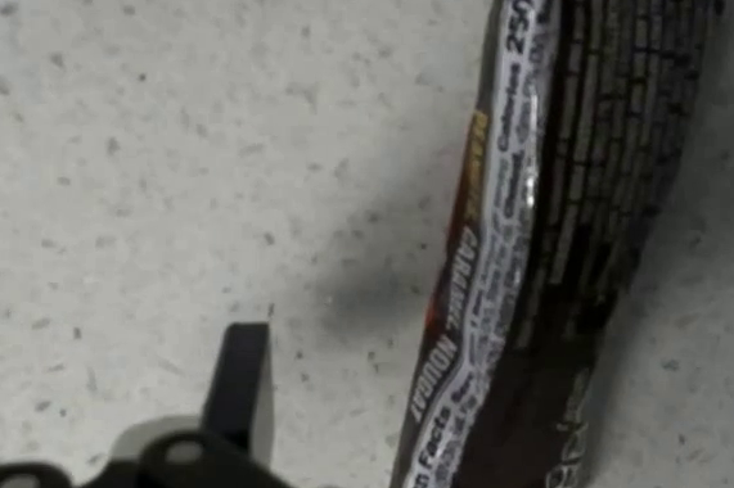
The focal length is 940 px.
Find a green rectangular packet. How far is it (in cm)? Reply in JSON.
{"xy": [563, 221], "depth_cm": 14.6}
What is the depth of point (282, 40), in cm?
16.0
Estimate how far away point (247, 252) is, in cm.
17.5
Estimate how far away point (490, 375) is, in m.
0.158
